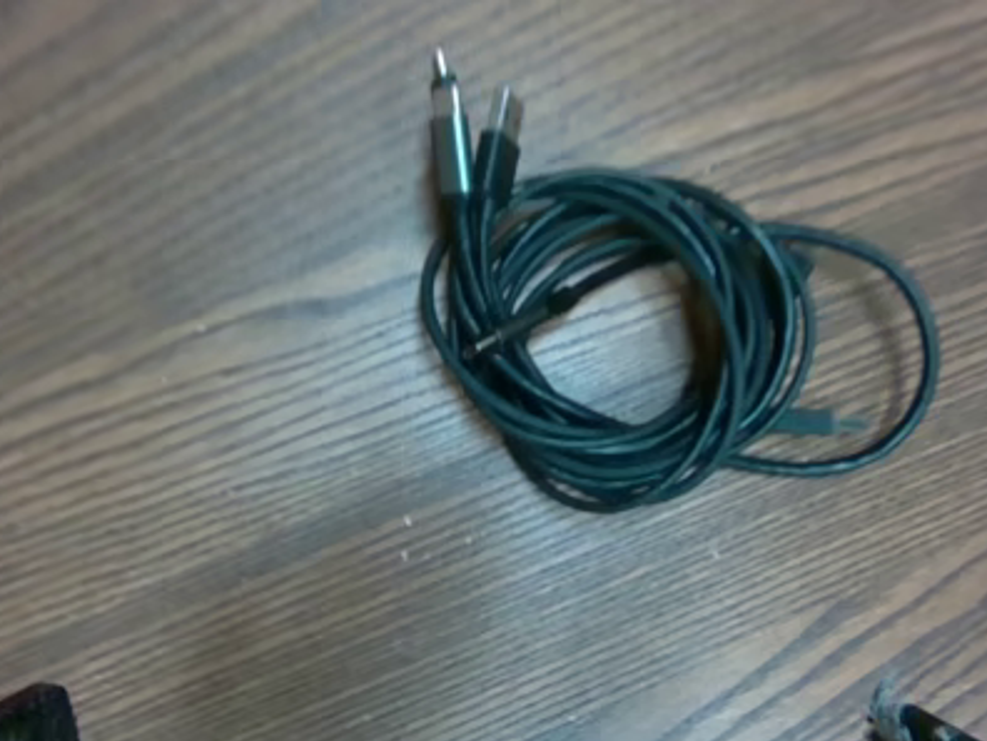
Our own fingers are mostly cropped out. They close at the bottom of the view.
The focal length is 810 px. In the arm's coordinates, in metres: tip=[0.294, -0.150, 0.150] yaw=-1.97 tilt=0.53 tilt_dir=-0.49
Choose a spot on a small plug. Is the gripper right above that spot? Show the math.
Small plug: pixel (449, 125)
Spot straight below the gripper: (452, 594)
Gap right in the picture ≈ -0.002 m
Gap up in the picture ≈ 0.129 m
Picture right, in the arm's axes = (cos(yaw), sin(yaw)) = (cos(-1.97), sin(-1.97)) = (-0.389, -0.921)
Picture up, in the arm's axes = (-sin(yaw), cos(yaw)) = (0.921, -0.389)
Move = gap right × picture right + gap up × picture up = -0.002 × (-0.389, -0.921) + 0.129 × (0.921, -0.389) = (0.120, -0.048) m
Target = tip + move = (0.294, -0.150) + (0.120, -0.048) = (0.414, -0.198) m
Length of the move = √(0.120² + (-0.048)²) = 0.129 m
Lined up (within 0.02 m)? 0.129 ≥ 0.02, so no
